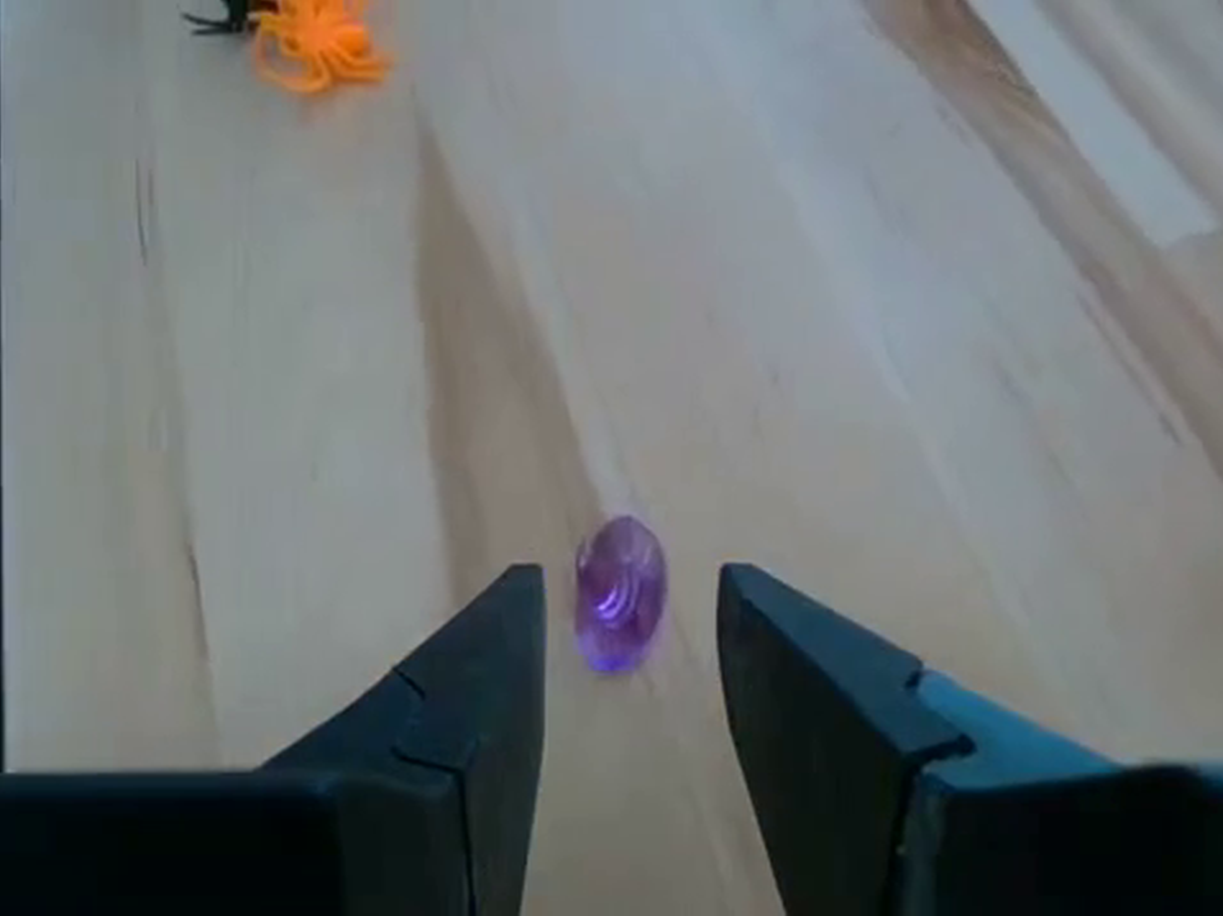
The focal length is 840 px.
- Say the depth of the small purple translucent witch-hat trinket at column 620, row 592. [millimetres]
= 136
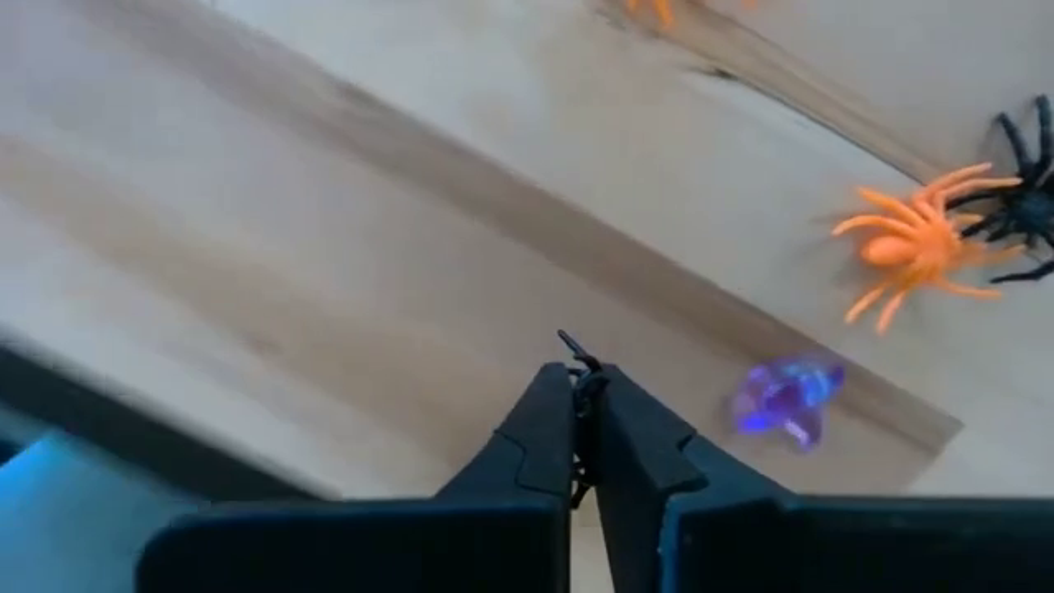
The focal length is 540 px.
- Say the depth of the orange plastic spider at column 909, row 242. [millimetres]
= 107
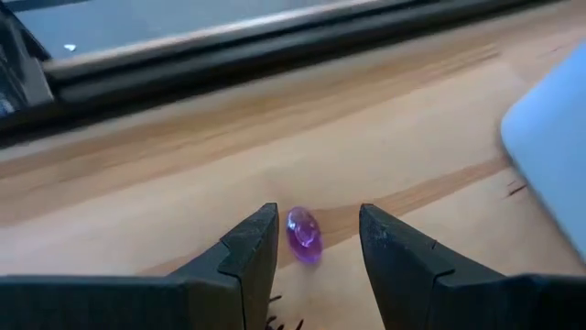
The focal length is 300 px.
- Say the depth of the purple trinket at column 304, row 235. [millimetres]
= 129
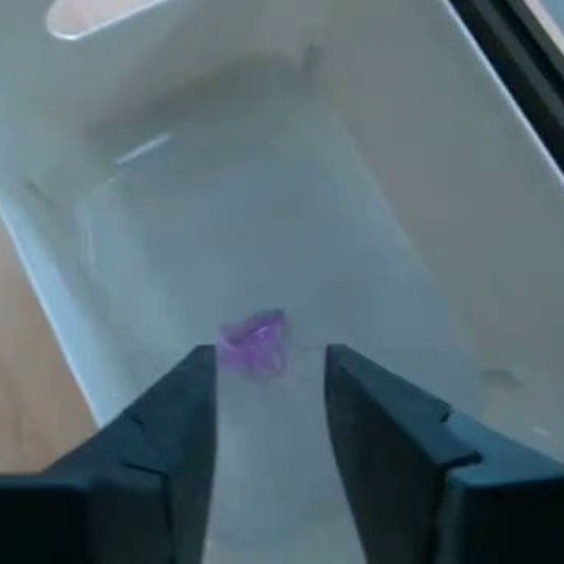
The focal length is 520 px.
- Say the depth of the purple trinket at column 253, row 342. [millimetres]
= 201
